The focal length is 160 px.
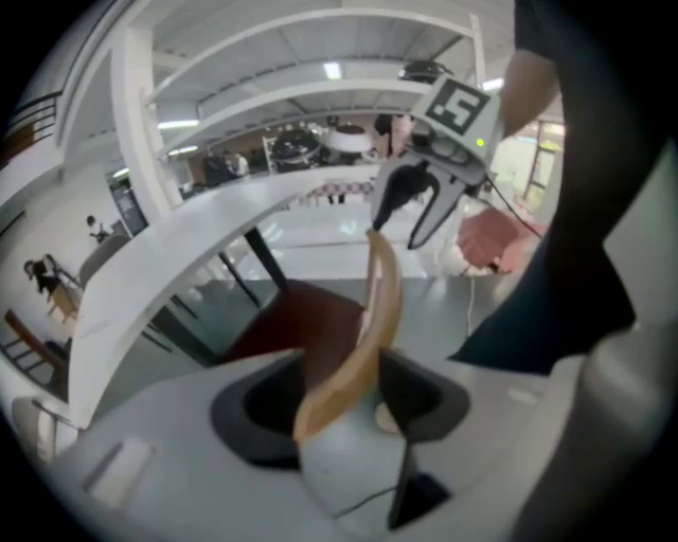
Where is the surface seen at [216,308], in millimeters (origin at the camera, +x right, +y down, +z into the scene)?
(-948, 294, 1028)

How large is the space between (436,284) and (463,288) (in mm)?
217

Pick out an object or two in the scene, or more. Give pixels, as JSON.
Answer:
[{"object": "rail", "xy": [371, 329]}]

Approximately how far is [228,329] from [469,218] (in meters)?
2.020

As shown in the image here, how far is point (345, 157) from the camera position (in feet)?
2.424

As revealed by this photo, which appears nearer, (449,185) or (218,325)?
(449,185)

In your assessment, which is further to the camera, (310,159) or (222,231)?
(310,159)

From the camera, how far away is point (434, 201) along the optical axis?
15.6cm

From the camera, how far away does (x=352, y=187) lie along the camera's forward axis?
65.57 inches

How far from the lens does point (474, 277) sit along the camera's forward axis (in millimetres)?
1058

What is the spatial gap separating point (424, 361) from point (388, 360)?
21mm

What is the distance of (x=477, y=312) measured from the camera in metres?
0.875

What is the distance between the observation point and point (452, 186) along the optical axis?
0.143m

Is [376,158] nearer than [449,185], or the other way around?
[449,185]

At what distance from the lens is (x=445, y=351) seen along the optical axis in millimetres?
765

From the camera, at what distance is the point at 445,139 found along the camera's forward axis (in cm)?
12.4

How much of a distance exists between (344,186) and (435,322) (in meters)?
1.585

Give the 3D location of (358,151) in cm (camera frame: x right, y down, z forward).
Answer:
(9.9, -62.9, 72.3)
